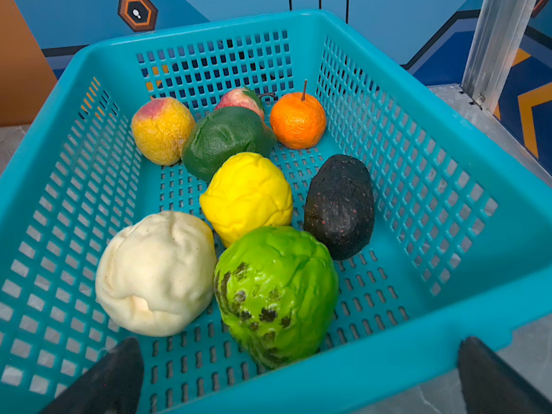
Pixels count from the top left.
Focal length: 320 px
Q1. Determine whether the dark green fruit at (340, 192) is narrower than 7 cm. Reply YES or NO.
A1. YES

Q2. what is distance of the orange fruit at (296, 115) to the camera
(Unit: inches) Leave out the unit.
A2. 12.0

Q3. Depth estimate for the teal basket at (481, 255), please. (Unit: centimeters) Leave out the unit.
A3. 17.0

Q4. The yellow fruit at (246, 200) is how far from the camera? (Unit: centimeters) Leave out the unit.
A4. 20.0

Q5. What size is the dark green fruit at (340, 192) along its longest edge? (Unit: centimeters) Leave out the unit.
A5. 6.9

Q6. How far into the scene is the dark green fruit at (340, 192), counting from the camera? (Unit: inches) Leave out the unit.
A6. 8.2

